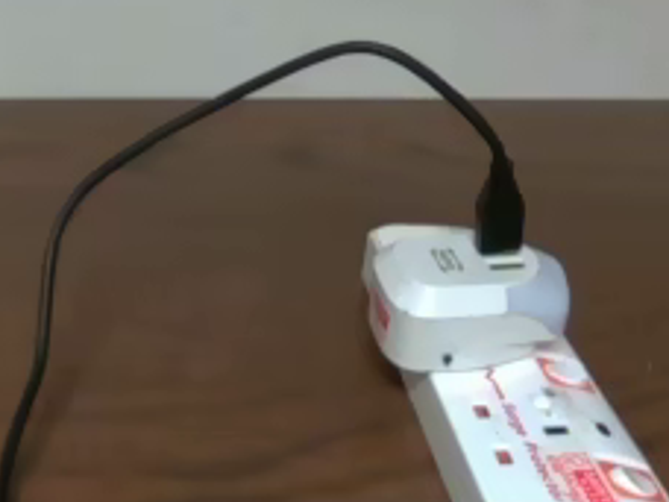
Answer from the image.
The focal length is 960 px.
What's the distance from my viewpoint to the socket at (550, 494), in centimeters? about 30.5 cm
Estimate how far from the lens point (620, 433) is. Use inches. about 13.3 in
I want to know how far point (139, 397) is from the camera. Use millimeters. about 357 mm
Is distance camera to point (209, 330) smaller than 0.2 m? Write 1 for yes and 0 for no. 0
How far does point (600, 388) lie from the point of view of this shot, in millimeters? about 395 mm
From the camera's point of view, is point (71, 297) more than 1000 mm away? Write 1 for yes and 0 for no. 0
